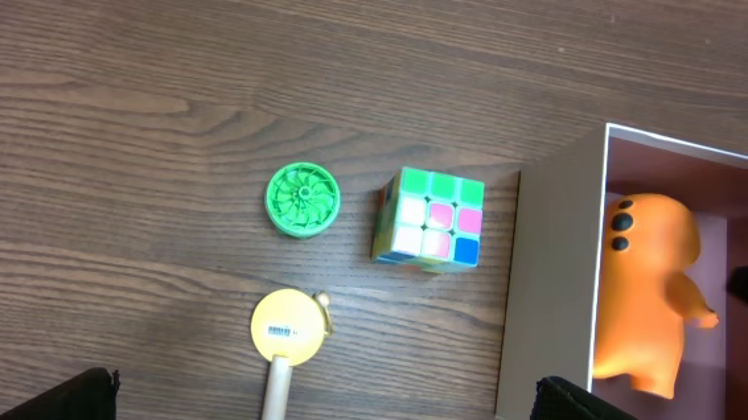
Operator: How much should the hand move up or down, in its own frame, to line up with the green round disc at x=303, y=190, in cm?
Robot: Down by 2.8 cm.
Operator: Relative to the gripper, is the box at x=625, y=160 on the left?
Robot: No.
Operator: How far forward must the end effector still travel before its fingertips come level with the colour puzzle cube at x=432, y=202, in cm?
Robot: 18.2 cm.
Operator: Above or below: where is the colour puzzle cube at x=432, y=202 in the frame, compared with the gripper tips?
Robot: Above.
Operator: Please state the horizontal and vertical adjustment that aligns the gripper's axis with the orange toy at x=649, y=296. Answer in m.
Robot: Right by 0.207 m, then down by 0.080 m.
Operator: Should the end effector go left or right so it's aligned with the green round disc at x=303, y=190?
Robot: Left.
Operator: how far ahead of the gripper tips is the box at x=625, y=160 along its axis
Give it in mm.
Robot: 211 mm.
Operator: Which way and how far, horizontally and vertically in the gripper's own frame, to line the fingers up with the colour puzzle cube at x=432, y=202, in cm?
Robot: Right by 6.7 cm, then down by 2.6 cm.
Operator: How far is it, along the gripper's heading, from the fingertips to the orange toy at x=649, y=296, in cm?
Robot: 15.8 cm.
